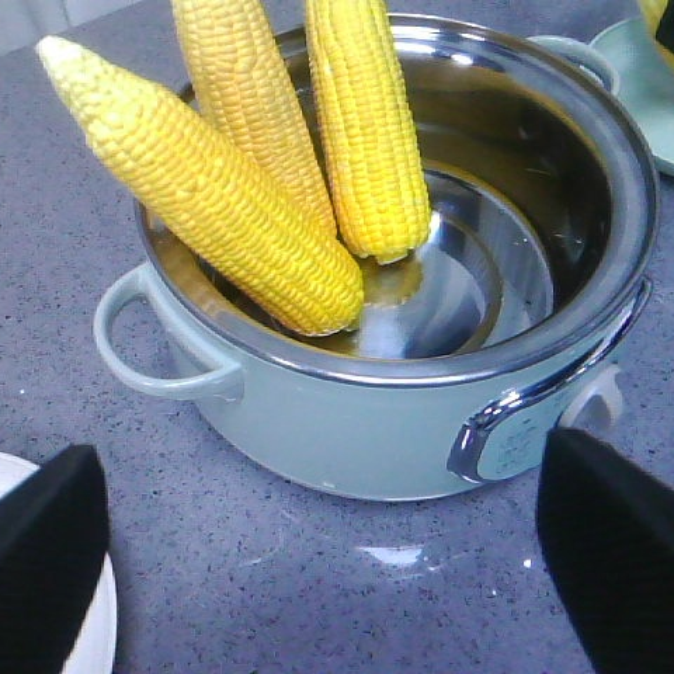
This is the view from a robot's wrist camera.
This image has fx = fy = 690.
(1) If this photo were cropped to just its right half, would most of the pot located at x=497, y=329 survive the crop?
Options: no | yes
Solution: yes
(2) Suppose a camera move to centre the pot located at x=497, y=329 is too large. Which side of centre will the pot located at x=497, y=329 end up on, left or right?
Options: right | left
Solution: left
(3) After the wrist spins the camera 360 degrees about its viewing axis, where does the corn located at x=222, y=204 appear, left or right?
Options: left | right
Solution: left
